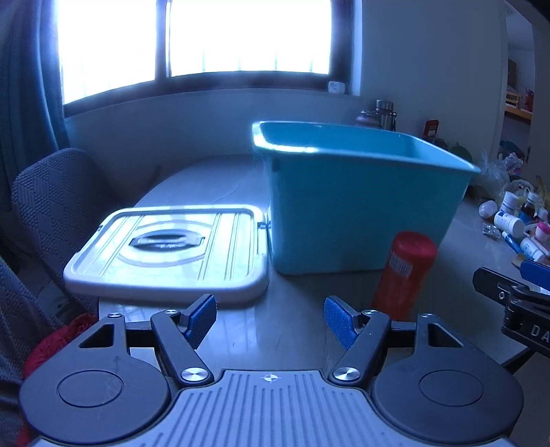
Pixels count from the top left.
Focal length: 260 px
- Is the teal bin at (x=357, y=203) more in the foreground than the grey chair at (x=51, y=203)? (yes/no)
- Yes
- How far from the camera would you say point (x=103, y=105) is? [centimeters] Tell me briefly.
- Along the camera's viewing axis, point (x=103, y=105) is 79.2 centimeters out.
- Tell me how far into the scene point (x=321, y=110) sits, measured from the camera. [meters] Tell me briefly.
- Seen from the camera, point (x=321, y=110) lies at a depth of 0.801 meters.
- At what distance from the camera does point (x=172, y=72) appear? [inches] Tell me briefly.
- Along the camera's viewing axis, point (x=172, y=72) is 32.3 inches out.
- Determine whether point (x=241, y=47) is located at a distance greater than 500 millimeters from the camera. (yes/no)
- Yes
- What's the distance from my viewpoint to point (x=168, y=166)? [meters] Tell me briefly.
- Point (x=168, y=166) sits 0.865 meters from the camera.
